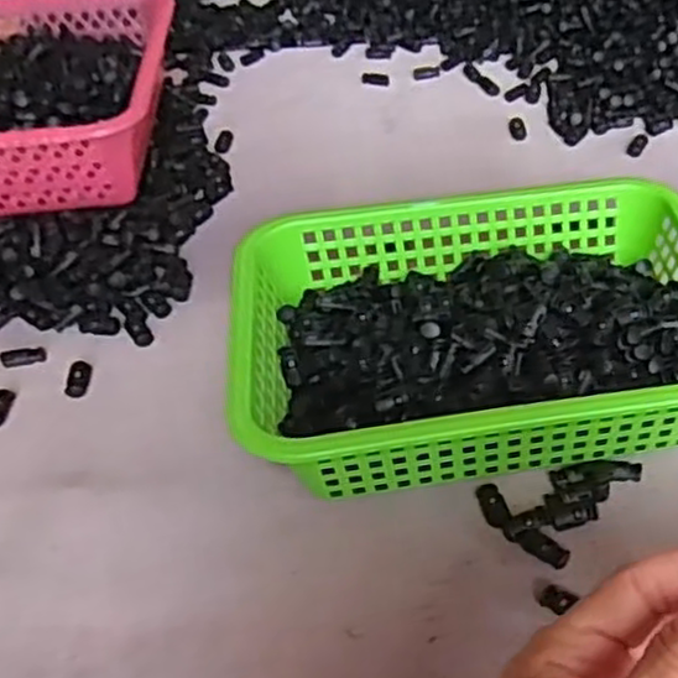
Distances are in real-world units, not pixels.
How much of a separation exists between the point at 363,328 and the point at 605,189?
0.20 m

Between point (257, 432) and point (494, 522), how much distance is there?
0.462 ft

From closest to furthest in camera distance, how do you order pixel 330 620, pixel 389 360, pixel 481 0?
1. pixel 330 620
2. pixel 389 360
3. pixel 481 0

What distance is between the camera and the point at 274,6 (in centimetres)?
119.4

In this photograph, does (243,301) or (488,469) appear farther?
(243,301)

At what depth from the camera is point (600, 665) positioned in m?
0.21

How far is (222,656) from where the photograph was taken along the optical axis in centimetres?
44.6

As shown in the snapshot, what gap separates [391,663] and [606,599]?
0.741ft

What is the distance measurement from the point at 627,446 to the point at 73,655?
323 millimetres

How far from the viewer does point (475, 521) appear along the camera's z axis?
1.562ft

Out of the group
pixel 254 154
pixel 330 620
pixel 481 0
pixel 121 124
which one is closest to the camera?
pixel 330 620

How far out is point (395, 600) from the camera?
0.45 metres

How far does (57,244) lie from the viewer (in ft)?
2.37

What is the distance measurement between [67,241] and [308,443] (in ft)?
1.12

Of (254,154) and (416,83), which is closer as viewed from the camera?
(254,154)

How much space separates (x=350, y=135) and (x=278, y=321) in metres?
0.35

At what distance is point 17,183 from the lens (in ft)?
2.38

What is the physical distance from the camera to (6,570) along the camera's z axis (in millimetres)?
503

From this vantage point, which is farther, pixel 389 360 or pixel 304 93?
pixel 304 93

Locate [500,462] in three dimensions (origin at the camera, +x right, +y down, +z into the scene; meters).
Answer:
(0.094, 0.072, 0.476)

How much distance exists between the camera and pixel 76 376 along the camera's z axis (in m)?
0.63

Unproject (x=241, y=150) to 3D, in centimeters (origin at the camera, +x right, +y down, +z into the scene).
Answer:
(-8.1, -17.0, 85.6)

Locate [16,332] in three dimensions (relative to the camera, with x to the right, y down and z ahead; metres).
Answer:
(-0.225, 0.001, 0.686)
